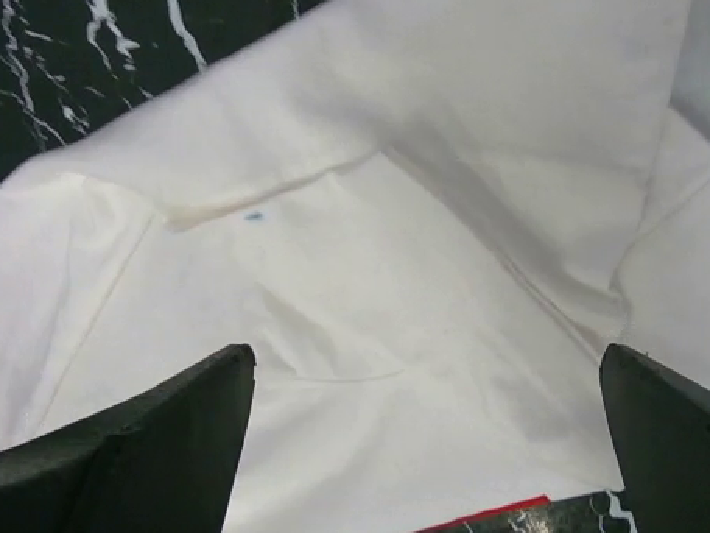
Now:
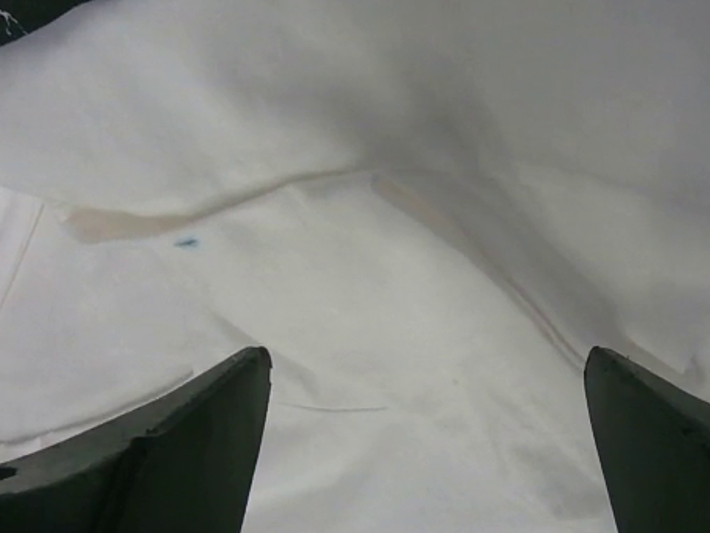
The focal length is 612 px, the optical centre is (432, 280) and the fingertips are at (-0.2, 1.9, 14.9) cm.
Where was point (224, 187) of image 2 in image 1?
[283, 178]
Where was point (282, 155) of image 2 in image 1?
[324, 150]
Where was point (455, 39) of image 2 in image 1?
[433, 67]
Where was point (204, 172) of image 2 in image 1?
[270, 166]
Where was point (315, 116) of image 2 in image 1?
[346, 121]
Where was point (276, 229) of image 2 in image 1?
[316, 208]
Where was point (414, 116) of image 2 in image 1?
[409, 117]
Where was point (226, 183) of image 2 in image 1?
[285, 174]
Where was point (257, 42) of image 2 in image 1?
[312, 76]
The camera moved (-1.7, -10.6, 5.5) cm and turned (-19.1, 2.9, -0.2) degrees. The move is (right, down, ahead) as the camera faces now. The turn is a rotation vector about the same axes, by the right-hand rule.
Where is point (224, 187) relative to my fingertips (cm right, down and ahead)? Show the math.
In image 1: (283, 178)
Lens distortion: small
Corrected for the turn = (283, 178) rotated by (19.1, -2.9, 0.2) degrees = (229, -57)
Shift in y = -57 - 187 = -244 px
Pixels from centre = -57 - 280 = -337 px
Depth = (focal length · move down - pixels from centre · move ahead) / shift = (612 · (-10.6) - (-337) · 5.5) / (-244) = (-6487.2 - (-1853.5)) / (-244) = -4633.7 / (-244) = 19.0 cm
Right of the camera = (x - centre x) · depth / focal length = (224 - 432) · 19.0 / 612 = -6.5 cm
Down from the camera = (y - centre y) · depth / focal length = (187 - 280) · 19.0 / 612 = -2.9 cm
Offset = (right, down, depth) - fingertips = (-6.5, -2.9, 19.0) - (-0.2, 1.9, 14.9) = (-6.3, -4.8, 4.1) cm
Would the fingertips close on that exact spot? no
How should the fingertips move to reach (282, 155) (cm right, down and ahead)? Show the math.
In image 1: (324, 150)
Lens distortion: small
Corrected for the turn = (324, 150) rotated by (19.1, -2.9, 0.2) degrees = (274, -93)
Shift in y = -93 - 155 = -248 px
Pixels from centre = -93 - 280 = -373 px
Depth = (focal length · move down - pixels from centre · move ahead) / shift = (612 · (-10.6) - (-373) · 5.5) / (-248) = (-6487.2 - (-2051.5)) / (-248) = -4435.7 / (-248) = 17.9 cm
Right of the camera = (x - centre x) · depth / focal length = (282 - 432) · 17.9 / 612 = -4.4 cm
Down from the camera = (y - centre y) · depth / focal length = (155 - 280) · 17.9 / 612 = -3.7 cm
Offset = (right, down, depth) - fingertips = (-4.4, -3.7, 17.9) - (-0.2, 1.9, 14.9) = (-4.2, -5.6, 3.0) cm
Would the fingertips close on that exact spot? no
